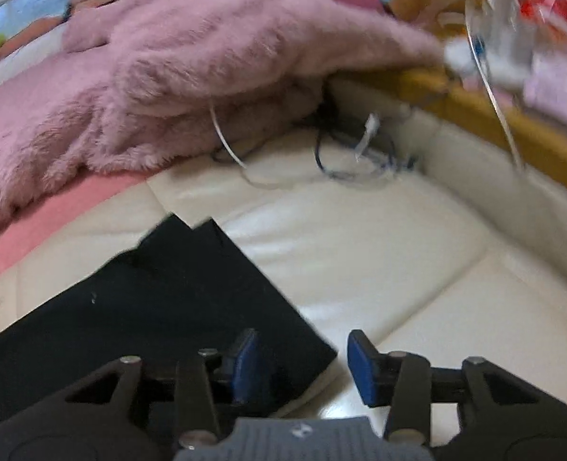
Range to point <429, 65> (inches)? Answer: 13.2 in
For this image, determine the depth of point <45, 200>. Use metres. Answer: 0.406 m
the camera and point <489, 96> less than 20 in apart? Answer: Yes
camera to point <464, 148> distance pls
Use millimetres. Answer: 299 mm
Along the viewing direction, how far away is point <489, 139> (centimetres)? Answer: 27.4 cm
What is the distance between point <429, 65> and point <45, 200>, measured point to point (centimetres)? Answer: 50.8 cm
